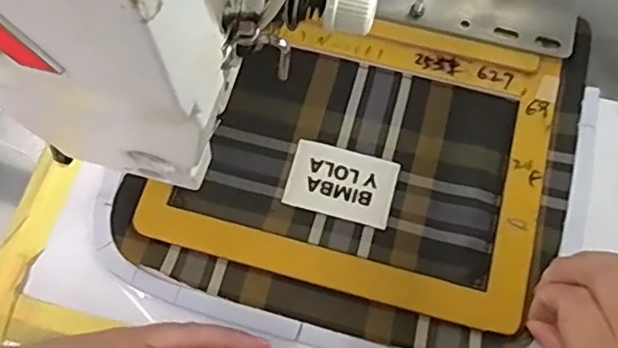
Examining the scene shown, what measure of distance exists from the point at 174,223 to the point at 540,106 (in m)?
0.23

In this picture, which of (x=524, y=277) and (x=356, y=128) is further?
(x=356, y=128)

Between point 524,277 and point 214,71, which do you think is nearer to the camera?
point 214,71

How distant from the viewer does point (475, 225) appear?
1.092 ft

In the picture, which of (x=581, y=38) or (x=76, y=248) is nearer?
(x=76, y=248)

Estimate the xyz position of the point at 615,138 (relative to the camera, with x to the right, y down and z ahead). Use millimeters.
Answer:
(181, -21, 352)

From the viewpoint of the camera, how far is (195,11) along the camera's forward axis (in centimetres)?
15.0

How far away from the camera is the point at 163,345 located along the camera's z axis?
26.5cm

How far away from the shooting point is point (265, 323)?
31.4 cm

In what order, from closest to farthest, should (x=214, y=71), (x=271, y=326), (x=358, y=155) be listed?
1. (x=214, y=71)
2. (x=271, y=326)
3. (x=358, y=155)

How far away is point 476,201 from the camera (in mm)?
338

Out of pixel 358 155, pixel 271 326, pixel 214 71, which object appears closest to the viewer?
pixel 214 71

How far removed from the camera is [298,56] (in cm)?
37.1

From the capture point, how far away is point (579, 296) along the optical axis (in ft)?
0.91

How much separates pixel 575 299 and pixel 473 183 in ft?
0.29

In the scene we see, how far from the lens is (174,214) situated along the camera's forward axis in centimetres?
33.4

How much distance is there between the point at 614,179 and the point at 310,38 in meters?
0.20

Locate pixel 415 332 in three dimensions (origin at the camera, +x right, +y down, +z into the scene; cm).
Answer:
(5.6, 8.3, 31.3)

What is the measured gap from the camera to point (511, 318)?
12.29 inches

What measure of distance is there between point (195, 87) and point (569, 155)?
0.856 feet

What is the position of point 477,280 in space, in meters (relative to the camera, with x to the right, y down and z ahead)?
(0.091, 0.058, 0.322)

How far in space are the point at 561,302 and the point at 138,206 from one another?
0.739ft
